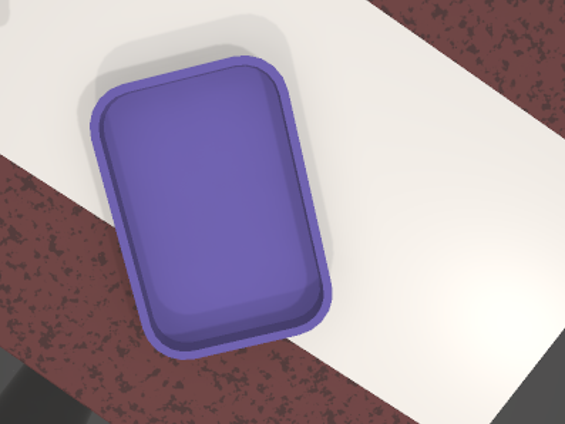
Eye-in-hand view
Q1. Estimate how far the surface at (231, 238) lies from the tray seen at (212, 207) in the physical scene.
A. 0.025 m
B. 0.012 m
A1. A. 0.025 m

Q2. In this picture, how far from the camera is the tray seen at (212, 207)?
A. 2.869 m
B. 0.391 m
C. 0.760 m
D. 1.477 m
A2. B. 0.391 m

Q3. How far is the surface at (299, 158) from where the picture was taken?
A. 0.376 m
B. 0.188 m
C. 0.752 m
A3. A. 0.376 m

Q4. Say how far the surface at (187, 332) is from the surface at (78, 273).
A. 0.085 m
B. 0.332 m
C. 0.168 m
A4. A. 0.085 m

